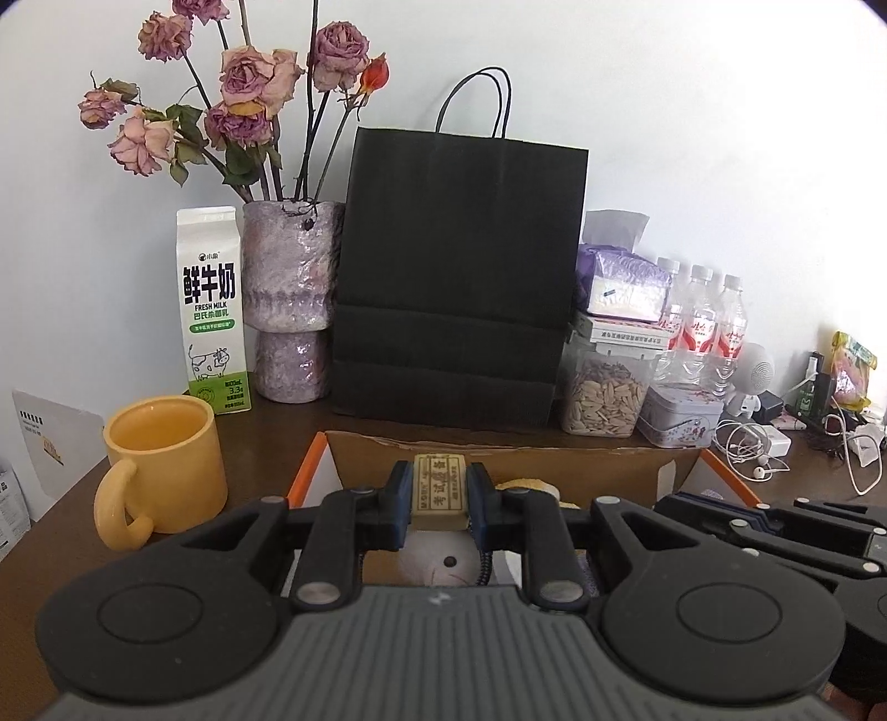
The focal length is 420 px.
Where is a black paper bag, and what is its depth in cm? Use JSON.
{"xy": [460, 234], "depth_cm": 42.0}
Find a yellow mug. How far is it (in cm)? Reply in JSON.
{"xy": [164, 476], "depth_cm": 23.5}
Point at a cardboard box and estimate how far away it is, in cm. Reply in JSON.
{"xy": [340, 459], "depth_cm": 30.2}
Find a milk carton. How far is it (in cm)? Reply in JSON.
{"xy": [208, 244], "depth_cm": 37.0}
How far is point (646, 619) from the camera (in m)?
0.048
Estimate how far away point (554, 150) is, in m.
0.379
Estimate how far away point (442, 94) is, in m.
0.456
